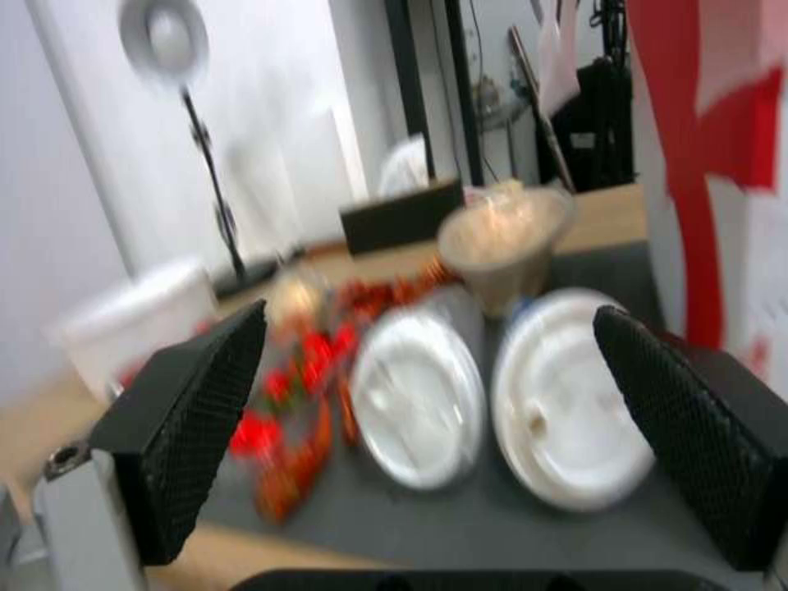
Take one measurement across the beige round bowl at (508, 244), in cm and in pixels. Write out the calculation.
True span: about 14.6 cm
Edges: (461, 275), (574, 202)
Span in the image = sqrt((574 - 461)^2 + (275 - 202)^2) = 135 px
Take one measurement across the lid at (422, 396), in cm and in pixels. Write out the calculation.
True span: about 8.6 cm
Edges: (355, 416), (480, 380)
Span in the image = sqrt((480 - 355)^2 + (416 - 380)^2) = 130 px
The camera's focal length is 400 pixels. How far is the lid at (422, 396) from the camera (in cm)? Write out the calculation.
Depth = focal length * true span / span in the image = 400 * 8.6 / 130 = 26.5 cm
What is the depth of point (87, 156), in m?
1.256
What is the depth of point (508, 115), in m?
1.826
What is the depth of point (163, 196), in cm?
118.5
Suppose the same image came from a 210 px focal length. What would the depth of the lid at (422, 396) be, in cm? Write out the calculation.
Depth = focal length * true span / span in the image = 210 * 8.6 / 130 = 13.9 cm
